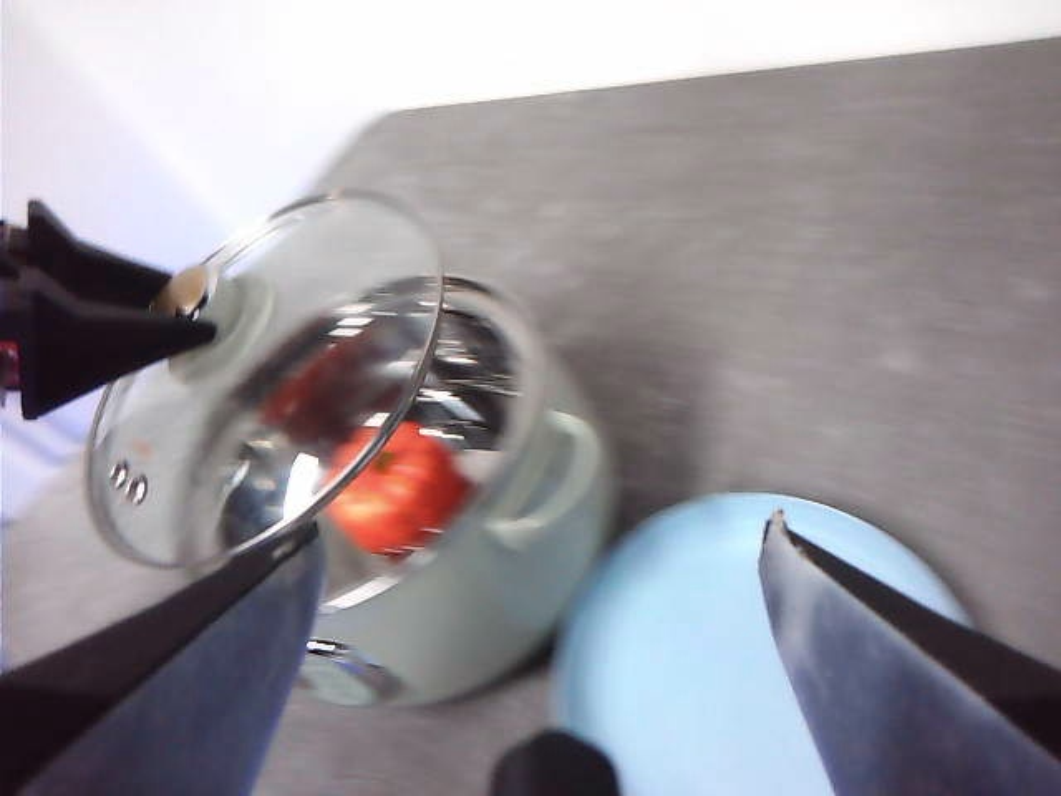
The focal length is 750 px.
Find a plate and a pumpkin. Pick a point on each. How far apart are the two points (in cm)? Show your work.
Plate: at (697, 662), depth ~ 39.9 cm
Pumpkin: at (395, 488), depth ~ 42.9 cm
Offset across the image ~ 18.9 cm
Depth offset = 42.9 - 39.9 = 3.0 cm
Straight-line distance = sqrt(offset across the image**2 + depth offset**2) = sqrt(18.9**2 + 3.0**2) = 19.1 cm
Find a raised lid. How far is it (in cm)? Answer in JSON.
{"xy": [274, 375], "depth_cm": 46.1}
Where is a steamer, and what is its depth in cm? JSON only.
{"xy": [481, 574], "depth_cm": 37.0}
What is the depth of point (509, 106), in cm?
90.9
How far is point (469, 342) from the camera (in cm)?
49.4
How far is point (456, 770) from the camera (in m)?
0.419
